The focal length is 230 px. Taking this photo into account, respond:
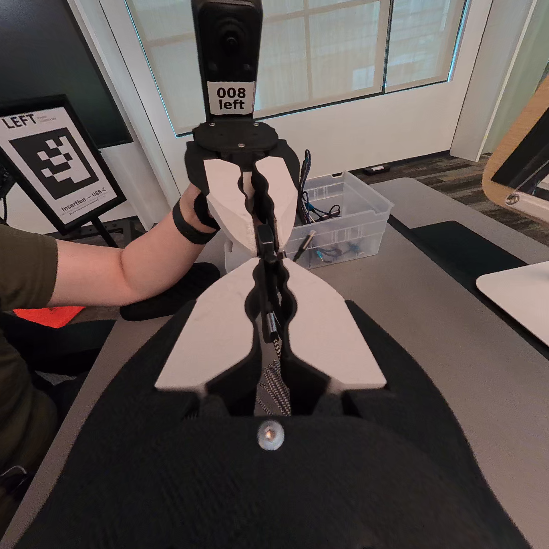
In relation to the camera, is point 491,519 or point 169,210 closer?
point 491,519

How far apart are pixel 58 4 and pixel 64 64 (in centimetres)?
18.2

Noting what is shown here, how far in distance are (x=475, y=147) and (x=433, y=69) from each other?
94.1cm

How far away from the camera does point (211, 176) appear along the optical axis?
0.171 metres

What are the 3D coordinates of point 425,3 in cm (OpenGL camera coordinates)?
(139.1, 248.7, -211.6)

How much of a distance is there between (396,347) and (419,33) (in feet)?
11.405

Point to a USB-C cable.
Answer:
(272, 323)

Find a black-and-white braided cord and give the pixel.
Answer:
(277,347)

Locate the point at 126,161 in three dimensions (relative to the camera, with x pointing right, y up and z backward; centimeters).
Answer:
(-144.8, 110.2, -224.9)

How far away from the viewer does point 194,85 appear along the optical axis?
223.5 cm

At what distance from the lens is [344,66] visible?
2.309 m

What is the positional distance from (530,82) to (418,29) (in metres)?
1.207

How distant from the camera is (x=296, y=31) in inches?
83.42

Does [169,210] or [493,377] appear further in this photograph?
[169,210]

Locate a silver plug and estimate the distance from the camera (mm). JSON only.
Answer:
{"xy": [306, 243], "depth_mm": 378}

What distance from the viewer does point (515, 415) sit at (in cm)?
22.3

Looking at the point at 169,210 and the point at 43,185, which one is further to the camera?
the point at 169,210

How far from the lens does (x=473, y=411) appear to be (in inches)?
9.07

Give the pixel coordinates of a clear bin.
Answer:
(350, 220)

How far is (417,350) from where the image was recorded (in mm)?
288

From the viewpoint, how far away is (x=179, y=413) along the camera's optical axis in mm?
58

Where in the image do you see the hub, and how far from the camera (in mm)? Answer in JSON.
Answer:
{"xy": [264, 234], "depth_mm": 146}
